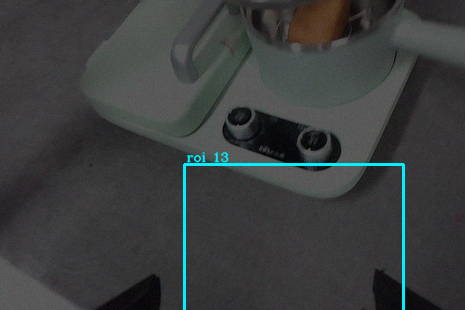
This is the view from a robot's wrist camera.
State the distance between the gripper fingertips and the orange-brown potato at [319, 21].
The orange-brown potato at [319, 21] is 0.310 meters away.

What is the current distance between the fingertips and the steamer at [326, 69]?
About 0.275 meters from the steamer at [326, 69].

